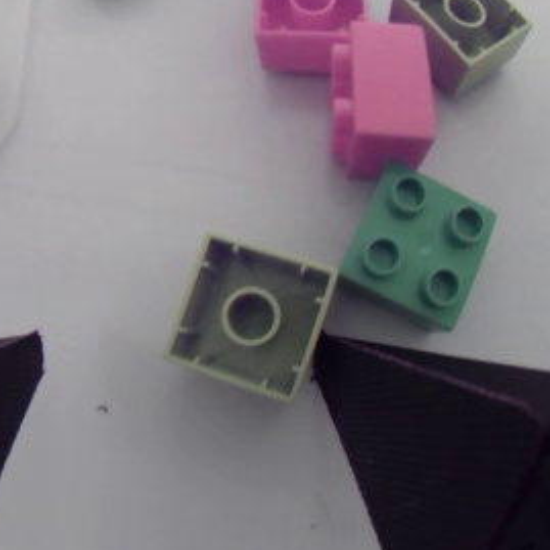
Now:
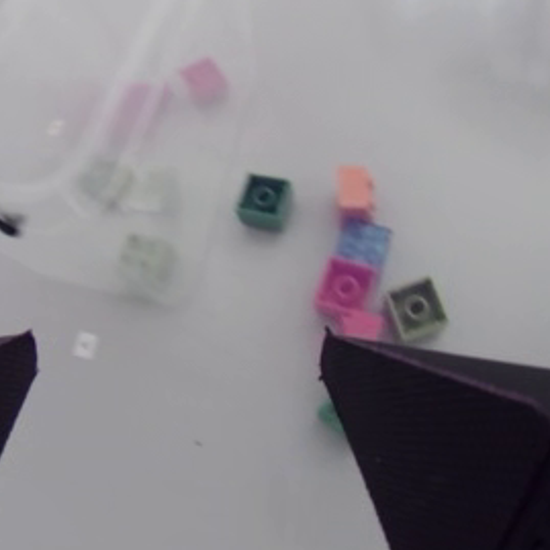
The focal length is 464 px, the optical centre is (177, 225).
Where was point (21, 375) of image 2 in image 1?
on the gripper
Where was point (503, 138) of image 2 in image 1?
out of view
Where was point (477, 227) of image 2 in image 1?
out of view
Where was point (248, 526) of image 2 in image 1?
[264, 548]
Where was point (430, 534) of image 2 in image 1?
on the gripper
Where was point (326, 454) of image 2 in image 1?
hidden
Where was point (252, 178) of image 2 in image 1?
out of view
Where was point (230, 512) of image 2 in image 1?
[217, 531]
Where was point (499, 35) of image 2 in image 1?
out of view
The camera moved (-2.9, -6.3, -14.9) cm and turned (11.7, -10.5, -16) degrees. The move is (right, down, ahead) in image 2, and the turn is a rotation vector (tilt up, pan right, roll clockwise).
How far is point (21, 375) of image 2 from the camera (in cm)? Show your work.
Same point in image 1: it moves with the camera, so can't triangulate
Depth by eye: about 9.4 cm
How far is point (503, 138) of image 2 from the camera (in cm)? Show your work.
Same point in image 1: out of view, so can't triangulate
Depth by eye: about 29.2 cm
